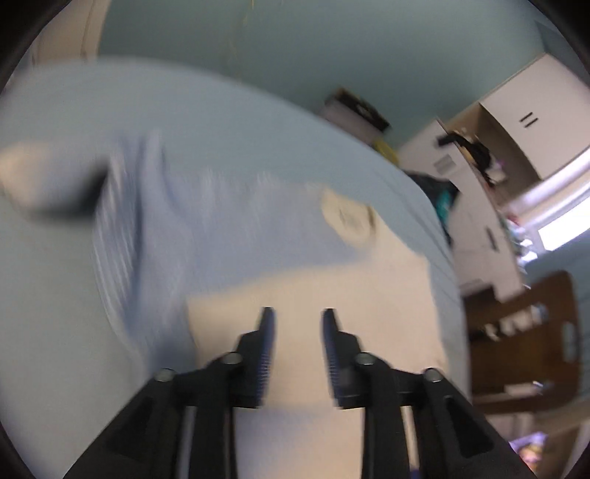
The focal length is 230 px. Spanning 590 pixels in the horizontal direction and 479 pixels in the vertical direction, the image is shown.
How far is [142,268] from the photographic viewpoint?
0.606ft

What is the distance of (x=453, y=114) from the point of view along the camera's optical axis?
42.95 inches

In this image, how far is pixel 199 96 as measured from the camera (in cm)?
34.7

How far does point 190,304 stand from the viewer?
0.201 m

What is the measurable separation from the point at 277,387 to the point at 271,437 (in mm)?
60

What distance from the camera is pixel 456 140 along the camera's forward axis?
111.3 centimetres

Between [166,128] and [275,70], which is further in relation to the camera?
[275,70]

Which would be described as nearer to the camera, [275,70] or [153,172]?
[153,172]

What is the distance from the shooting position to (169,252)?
0.684ft

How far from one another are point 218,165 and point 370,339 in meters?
0.336

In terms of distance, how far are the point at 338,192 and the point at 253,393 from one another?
1.327 feet

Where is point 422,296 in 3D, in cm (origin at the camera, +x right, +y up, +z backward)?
(26.7, -9.5, -43.1)

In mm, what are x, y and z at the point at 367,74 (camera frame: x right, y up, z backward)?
(398, 1019, -967)

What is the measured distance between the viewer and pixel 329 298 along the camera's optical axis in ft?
0.971

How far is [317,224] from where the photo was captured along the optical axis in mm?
345

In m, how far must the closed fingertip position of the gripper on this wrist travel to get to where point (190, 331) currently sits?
0.125

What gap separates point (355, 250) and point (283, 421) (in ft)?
0.910

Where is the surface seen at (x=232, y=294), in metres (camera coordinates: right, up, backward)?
(-0.069, -0.045, -0.230)

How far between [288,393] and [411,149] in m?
1.729

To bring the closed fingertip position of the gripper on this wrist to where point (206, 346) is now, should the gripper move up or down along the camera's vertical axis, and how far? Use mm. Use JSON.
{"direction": "down", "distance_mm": 55}

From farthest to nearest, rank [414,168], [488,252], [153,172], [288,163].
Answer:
1. [414,168]
2. [488,252]
3. [288,163]
4. [153,172]

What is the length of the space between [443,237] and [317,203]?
578 mm

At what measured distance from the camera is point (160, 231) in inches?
8.29

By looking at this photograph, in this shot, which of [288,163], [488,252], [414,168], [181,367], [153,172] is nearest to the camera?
[181,367]

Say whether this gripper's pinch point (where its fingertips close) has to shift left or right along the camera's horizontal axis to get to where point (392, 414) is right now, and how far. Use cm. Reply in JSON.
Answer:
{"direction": "right", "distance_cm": 2.8}

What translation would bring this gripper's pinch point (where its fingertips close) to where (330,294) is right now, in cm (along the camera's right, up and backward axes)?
(4.3, -2.2, -16.9)

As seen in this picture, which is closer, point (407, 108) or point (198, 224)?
point (198, 224)
